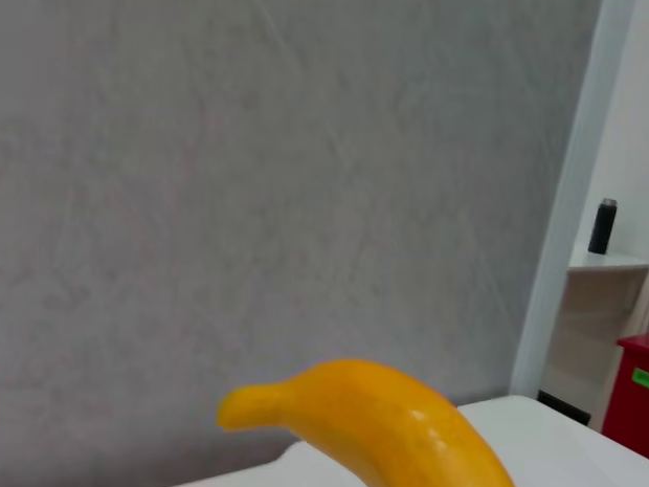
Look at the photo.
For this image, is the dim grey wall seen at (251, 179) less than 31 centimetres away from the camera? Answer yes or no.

no

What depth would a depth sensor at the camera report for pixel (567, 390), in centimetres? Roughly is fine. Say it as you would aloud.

one hundred eighty-two centimetres

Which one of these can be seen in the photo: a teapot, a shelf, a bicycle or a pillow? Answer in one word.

Shelf

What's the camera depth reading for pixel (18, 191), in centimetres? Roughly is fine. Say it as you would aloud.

forty-four centimetres

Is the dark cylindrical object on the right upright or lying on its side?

Standing upright

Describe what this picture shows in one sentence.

A yellow-orange toy-like banana is in front of a white surface and a grey wall, with a dark cylindrical object on a shelf and something red off to the right.

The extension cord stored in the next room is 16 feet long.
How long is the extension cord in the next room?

The extension cord is 16 feet long.

